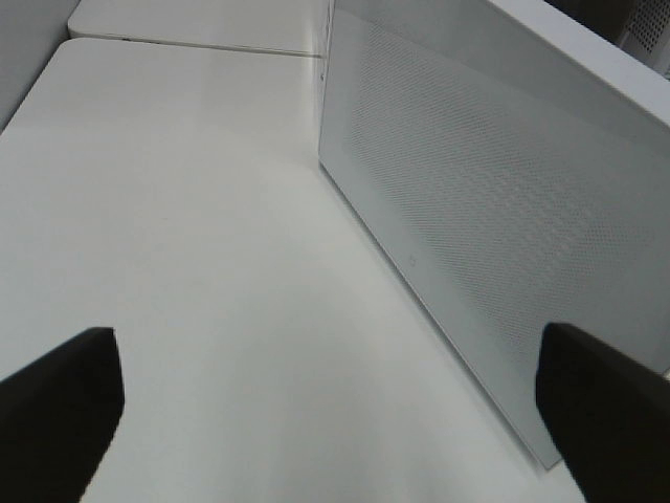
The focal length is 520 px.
Q: Estimate the camera's range to the spot at 626,452. [m]
A: 0.090 m
Q: Find the depth of the spot at 209,472. [m]
A: 0.329 m
Q: the spot at 551,479 further than 0.53 m from cam
A: no
